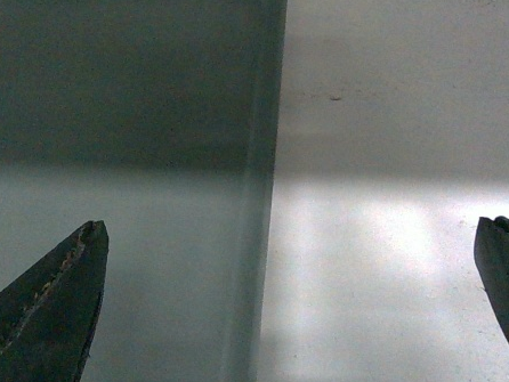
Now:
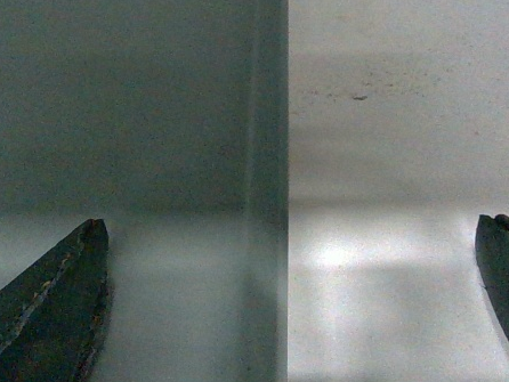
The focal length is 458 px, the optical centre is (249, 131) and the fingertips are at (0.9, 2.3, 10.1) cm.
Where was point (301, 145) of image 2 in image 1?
[288, 132]
